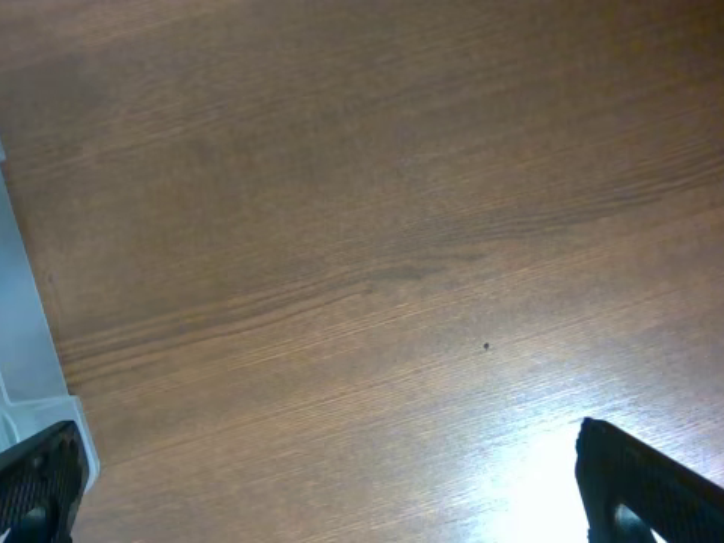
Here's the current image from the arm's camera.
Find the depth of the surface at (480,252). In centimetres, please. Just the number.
42.0
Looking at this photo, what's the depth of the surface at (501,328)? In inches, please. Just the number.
16.4
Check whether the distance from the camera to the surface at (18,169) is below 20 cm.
No.
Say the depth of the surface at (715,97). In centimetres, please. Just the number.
45.6
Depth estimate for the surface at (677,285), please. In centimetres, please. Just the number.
43.6
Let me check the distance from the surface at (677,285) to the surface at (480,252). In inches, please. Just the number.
6.8
